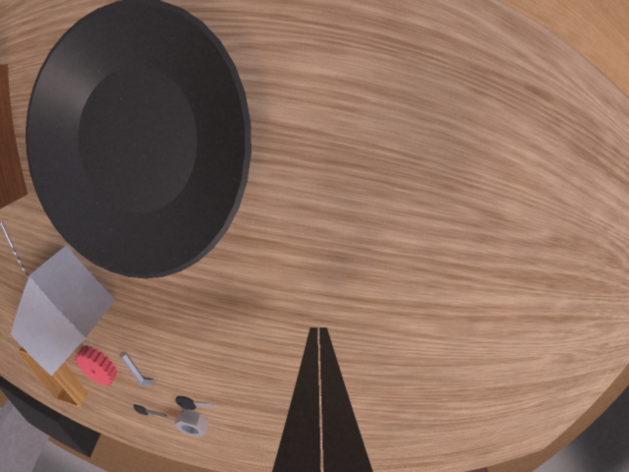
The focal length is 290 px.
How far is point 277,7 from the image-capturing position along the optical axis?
11.7 cm

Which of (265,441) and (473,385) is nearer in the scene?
(473,385)

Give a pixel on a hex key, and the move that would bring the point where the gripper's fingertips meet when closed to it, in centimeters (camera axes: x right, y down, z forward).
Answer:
(136, 371), offset (-17.5, 7.5, 7.0)

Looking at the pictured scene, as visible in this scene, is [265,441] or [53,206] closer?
[53,206]

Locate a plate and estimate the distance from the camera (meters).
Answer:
(140,138), 0.141 meters

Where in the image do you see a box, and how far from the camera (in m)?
[59,309], 0.145 m

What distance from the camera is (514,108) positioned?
136 millimetres

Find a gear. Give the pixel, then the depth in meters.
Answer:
(95, 365), 0.217 meters

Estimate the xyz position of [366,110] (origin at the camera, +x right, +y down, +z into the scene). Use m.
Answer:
(0.027, -0.065, 0.141)

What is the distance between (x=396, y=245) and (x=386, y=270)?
19 mm

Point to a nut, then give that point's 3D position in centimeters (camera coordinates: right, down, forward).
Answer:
(192, 421), at (-13.0, 19.6, 25.1)

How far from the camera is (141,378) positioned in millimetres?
233

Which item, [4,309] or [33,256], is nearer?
[33,256]

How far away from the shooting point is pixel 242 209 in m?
0.165

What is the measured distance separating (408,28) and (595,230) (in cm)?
22.1

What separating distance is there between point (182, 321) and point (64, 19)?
0.237m

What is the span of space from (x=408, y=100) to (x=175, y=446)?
487 millimetres

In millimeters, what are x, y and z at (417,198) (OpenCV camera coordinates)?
(59, -22, 161)

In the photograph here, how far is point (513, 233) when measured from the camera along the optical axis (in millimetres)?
171

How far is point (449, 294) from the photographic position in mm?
191

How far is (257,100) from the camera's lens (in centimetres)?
13.9

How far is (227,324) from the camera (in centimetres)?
20.2
